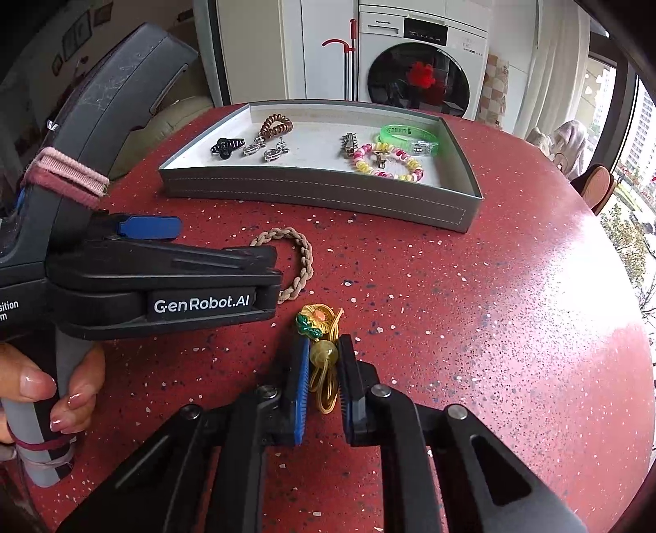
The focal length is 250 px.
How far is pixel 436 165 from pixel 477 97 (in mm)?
1138

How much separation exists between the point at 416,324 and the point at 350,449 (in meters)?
0.08

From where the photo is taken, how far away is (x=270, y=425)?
67mm

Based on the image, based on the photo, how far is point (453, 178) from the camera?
0.21m

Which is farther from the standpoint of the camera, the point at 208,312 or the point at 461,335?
the point at 461,335

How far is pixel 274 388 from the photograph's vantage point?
79 mm

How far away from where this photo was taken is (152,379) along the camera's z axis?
118 millimetres

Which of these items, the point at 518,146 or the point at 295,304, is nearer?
the point at 295,304

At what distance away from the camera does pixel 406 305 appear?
0.14 m

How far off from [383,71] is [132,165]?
3.800 ft

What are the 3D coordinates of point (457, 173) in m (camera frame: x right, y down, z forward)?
(0.132, -0.103, 0.204)

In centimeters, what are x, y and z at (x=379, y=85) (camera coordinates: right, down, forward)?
(27.0, -90.8, 89.3)

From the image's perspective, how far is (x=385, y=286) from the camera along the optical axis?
6.02 inches

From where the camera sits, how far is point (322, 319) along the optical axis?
0.432 feet

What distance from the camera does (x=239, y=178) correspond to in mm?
187

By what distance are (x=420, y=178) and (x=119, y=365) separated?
0.29 metres

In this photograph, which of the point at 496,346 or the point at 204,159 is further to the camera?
the point at 204,159

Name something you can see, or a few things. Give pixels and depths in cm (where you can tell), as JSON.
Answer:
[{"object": "gold hair tie", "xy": [324, 369]}, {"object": "red table", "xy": [492, 328], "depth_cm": 13.1}]
